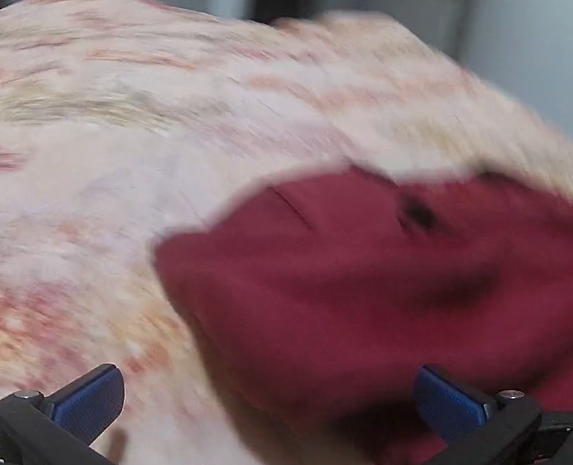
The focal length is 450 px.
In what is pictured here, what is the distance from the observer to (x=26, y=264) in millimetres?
220

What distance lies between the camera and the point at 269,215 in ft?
0.930

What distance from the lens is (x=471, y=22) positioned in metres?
2.324

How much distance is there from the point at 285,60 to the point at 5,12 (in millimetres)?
939

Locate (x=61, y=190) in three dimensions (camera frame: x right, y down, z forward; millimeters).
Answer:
(-161, -32, 295)

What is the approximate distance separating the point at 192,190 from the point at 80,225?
0.100 metres

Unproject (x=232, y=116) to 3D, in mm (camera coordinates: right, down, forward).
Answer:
(-59, -130, 490)

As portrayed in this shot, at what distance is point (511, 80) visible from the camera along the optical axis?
211.1 cm

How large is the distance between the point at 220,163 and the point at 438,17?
7.199 feet

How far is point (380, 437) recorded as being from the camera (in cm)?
16.4

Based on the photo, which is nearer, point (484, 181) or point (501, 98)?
point (484, 181)

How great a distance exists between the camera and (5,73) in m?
0.562

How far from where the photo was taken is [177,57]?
2.575 feet

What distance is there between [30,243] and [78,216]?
42 millimetres

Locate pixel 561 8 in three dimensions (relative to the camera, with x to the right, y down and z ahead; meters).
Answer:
(1.343, -1.108, 1.700)

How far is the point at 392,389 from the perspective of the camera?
0.145 meters

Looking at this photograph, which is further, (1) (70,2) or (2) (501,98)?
(1) (70,2)

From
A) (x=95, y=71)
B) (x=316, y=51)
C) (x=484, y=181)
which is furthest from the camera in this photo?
(x=316, y=51)

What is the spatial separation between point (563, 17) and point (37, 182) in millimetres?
2309

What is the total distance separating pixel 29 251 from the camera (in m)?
0.231

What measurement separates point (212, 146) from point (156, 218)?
137 mm

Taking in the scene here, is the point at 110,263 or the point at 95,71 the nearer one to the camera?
the point at 110,263

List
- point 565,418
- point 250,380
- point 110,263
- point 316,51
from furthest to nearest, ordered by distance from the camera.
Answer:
point 316,51 > point 110,263 > point 250,380 > point 565,418
